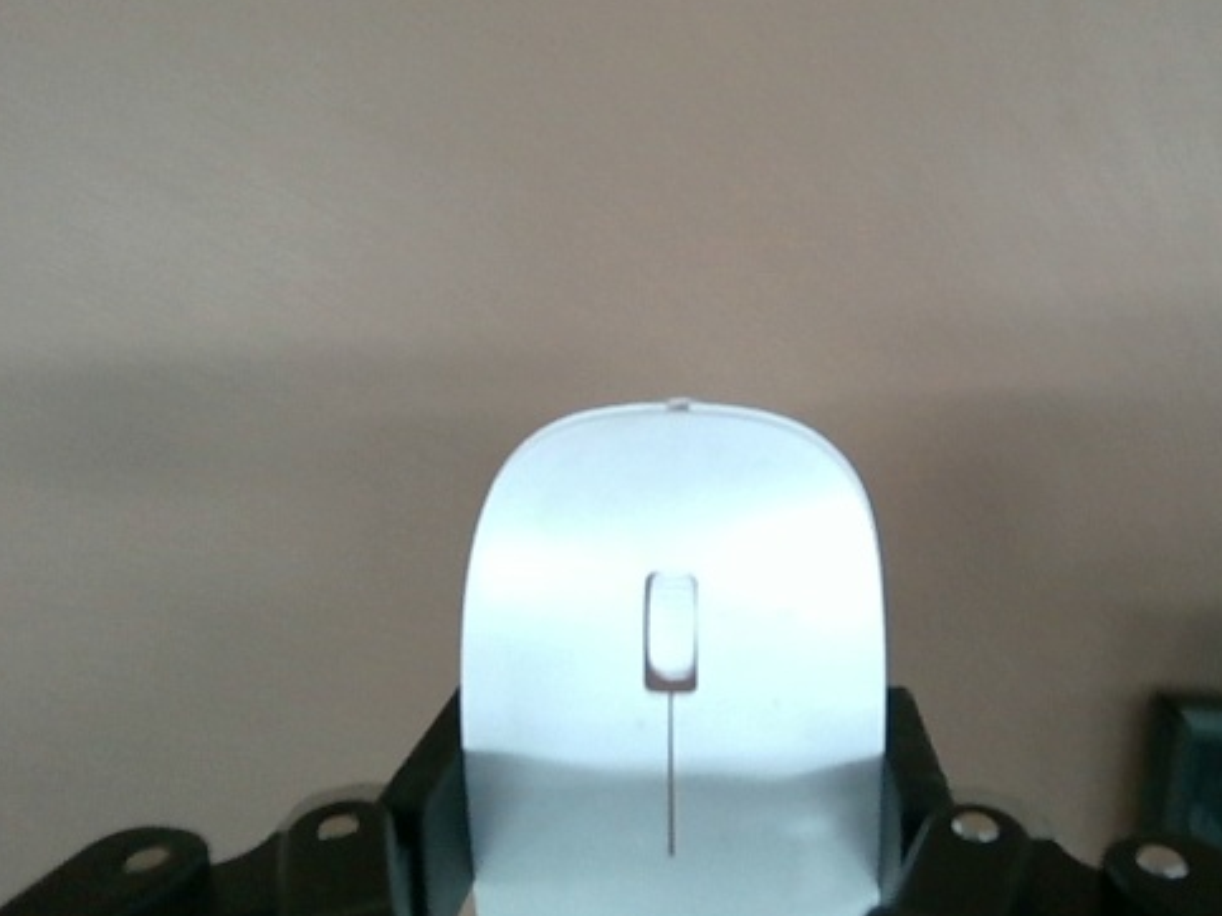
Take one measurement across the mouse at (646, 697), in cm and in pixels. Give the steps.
True span ≈ 5.4 cm
Opposite edges: (461, 697), (884, 697)
Apparent span = 884 - 461 = 423 px
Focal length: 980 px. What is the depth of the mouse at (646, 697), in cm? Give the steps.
Distance = focal length · true span / apparent span = 980 · 5.4 / 423 = 12.5 cm
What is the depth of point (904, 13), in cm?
21.1
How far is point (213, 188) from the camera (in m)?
0.22
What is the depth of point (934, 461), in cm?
22.2
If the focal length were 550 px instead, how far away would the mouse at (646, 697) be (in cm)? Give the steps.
Distance = focal length · true span / apparent span = 550 · 5.4 / 423 = 7.0 cm
